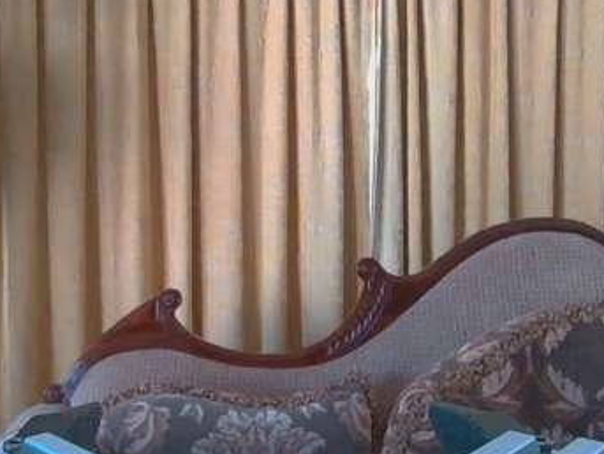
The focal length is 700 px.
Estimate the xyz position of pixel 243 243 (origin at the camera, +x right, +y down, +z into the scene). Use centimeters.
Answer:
(-21.0, 6.1, 246.3)

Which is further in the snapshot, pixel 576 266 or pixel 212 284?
pixel 212 284

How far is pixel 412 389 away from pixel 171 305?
0.68m

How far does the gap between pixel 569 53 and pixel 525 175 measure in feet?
1.56

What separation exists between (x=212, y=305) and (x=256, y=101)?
0.74 meters

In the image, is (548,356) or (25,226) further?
(25,226)

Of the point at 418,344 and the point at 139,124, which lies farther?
the point at 139,124

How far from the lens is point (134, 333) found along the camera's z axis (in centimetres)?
186.8

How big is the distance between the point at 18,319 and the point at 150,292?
1.590 ft

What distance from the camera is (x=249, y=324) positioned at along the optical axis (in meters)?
2.47

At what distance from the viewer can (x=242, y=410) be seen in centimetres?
167.8

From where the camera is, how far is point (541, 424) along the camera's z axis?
5.607ft

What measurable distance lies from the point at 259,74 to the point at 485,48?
0.84 metres

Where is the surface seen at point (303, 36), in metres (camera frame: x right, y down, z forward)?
(0.001, -0.674, 2.494)

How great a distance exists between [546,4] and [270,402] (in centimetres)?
185.0

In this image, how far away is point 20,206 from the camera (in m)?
2.36

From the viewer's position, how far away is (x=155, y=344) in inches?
73.20

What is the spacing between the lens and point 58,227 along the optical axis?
238.4 cm

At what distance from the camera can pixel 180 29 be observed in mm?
2429

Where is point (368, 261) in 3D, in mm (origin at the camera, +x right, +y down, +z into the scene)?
(185, 99, 1995)

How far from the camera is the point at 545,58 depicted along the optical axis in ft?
8.78
